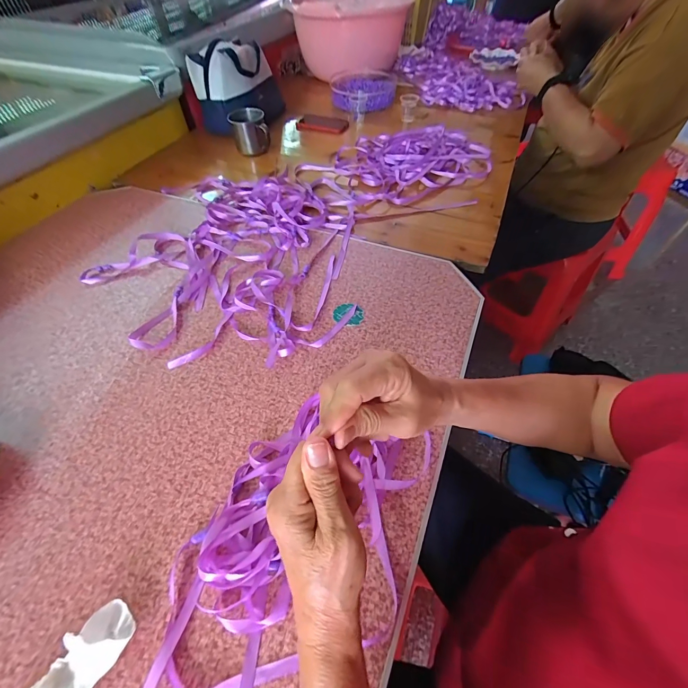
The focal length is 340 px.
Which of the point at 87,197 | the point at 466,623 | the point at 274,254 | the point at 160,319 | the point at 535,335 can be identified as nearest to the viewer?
the point at 466,623

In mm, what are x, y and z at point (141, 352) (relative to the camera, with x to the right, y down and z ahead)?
(-280, 12, 467)

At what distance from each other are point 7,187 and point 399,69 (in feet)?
3.822

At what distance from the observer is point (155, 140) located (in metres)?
0.887

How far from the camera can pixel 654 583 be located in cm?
19.8

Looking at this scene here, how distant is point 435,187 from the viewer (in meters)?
0.692

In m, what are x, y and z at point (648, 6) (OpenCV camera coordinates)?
(0.543, -0.601, 0.601)

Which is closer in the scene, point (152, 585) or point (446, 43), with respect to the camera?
point (152, 585)

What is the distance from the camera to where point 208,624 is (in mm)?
292

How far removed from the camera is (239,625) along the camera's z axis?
0.285 meters

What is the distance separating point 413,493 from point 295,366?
8.32 inches

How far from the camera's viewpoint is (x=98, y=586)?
0.308 m

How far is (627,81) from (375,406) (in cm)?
80.8

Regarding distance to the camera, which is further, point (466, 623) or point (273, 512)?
point (466, 623)

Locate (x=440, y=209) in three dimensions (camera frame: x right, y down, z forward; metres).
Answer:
(0.187, -0.260, 0.651)

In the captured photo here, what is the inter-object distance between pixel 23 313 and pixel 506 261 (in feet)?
3.460

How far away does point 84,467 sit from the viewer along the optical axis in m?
0.375

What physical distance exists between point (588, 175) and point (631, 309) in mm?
886

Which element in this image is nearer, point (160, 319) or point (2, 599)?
point (2, 599)

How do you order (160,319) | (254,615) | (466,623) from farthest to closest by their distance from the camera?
(160,319) > (466,623) > (254,615)

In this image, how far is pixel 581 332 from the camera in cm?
131.3

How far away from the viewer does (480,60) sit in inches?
44.39

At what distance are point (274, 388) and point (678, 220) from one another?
6.852ft
